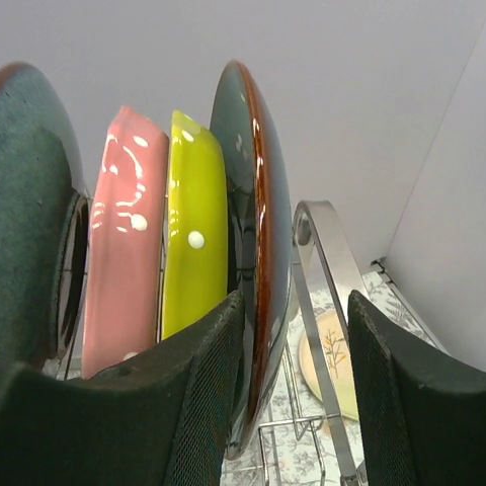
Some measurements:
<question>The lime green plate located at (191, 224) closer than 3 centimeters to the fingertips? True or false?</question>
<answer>False</answer>
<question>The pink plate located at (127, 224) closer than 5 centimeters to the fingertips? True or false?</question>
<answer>False</answer>
